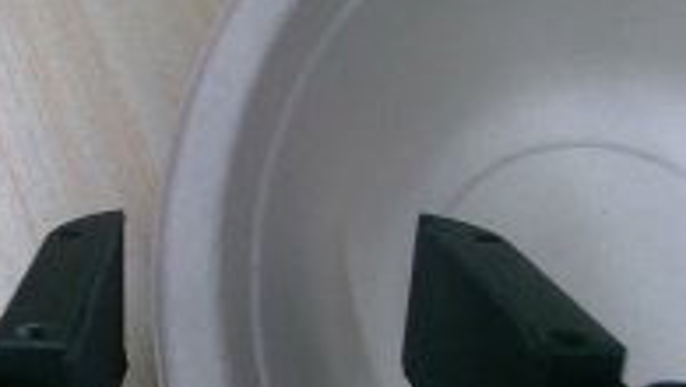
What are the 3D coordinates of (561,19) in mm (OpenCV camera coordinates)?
(32, -26, 125)

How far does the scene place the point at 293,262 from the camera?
0.324ft

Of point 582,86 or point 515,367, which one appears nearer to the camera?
point 515,367

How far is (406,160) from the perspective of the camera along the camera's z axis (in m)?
0.126

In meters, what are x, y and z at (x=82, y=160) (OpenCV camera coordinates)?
(-0.044, -0.006, 0.125)

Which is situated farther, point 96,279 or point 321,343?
point 321,343

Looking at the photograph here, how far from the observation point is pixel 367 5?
3.95 inches

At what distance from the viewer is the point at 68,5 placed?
132 mm

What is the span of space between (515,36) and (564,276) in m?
0.039

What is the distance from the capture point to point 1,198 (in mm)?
121

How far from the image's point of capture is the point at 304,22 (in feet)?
0.303

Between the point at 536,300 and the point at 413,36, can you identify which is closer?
the point at 536,300

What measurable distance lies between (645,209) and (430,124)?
0.040 meters

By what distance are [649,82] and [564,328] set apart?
7.7 centimetres

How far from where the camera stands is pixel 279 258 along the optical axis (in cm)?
9.5

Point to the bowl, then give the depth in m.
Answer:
[592, 110], 0.139 m

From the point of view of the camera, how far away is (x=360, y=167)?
11.5 cm

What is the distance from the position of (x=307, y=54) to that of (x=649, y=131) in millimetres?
71
